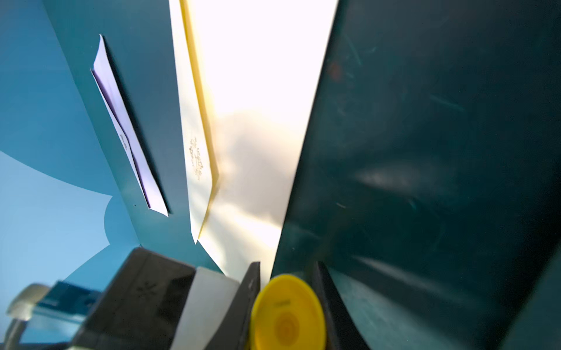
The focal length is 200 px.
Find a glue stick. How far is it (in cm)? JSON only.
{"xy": [287, 315], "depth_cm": 7.2}
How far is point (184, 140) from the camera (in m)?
0.17
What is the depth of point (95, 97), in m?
0.37
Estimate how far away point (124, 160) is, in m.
0.36
